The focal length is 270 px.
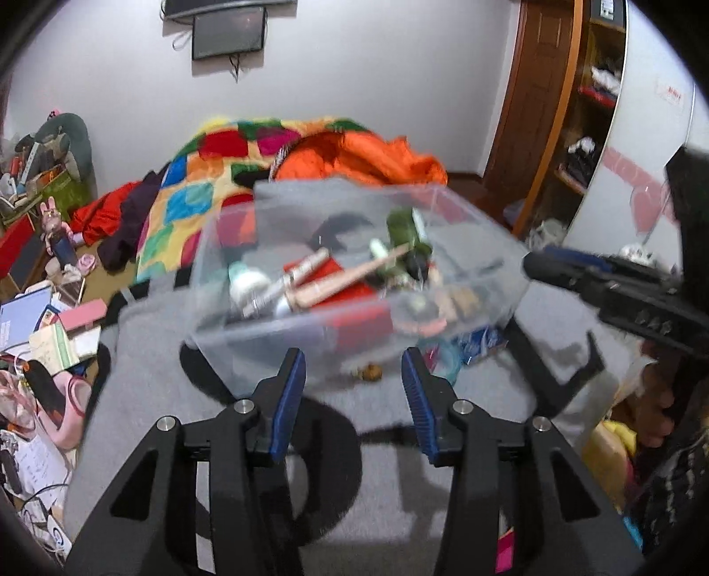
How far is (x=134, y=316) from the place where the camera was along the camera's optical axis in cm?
21.2

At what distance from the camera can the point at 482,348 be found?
20.6 cm

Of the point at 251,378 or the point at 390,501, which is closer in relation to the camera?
the point at 390,501

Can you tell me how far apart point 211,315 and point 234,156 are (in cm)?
67.3

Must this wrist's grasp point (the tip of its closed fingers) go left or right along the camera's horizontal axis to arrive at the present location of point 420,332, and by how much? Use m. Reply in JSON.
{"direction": "right", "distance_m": 0.047}

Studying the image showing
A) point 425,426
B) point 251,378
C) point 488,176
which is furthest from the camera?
point 488,176

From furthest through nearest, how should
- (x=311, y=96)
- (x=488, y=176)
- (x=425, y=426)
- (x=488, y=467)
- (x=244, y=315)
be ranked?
(x=488, y=176)
(x=311, y=96)
(x=244, y=315)
(x=425, y=426)
(x=488, y=467)

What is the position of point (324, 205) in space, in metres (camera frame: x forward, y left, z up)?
(0.266, 0.031, 0.081)

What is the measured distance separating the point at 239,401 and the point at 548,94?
7.742 ft

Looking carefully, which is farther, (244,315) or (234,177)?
(234,177)

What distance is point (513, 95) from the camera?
153.6 centimetres

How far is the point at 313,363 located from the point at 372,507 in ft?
0.33

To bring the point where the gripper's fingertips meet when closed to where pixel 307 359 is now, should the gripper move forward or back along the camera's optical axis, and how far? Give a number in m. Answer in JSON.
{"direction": "forward", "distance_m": 0.034}

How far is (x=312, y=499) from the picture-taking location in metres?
0.12

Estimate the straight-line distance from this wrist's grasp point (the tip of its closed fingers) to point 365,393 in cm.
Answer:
6.6

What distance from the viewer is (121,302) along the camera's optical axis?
223mm

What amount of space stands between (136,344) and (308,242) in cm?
20.8

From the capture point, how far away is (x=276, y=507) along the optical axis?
0.372 ft

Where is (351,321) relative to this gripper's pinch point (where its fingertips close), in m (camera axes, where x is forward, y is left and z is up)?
(0.022, 0.002, 0.015)

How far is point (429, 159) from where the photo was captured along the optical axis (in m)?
0.58

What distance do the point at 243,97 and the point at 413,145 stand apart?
50.98 inches

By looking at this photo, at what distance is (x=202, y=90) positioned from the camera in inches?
41.87

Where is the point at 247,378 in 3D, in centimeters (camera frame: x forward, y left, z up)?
(16.0, 6.9, -6.0)

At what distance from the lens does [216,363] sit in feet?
0.46

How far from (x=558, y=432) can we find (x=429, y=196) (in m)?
0.29

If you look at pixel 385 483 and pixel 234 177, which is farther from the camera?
pixel 234 177

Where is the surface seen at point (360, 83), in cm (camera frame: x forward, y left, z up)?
(139.8, -3.3, 130.2)
